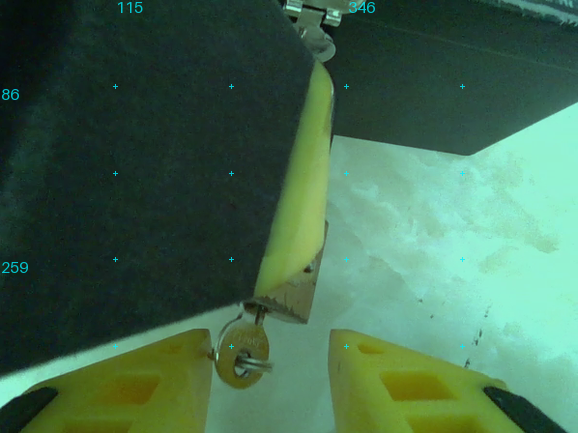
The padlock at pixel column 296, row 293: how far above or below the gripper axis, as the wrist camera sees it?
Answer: 18 mm up
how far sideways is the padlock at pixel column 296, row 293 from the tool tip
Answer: 6 mm to the right
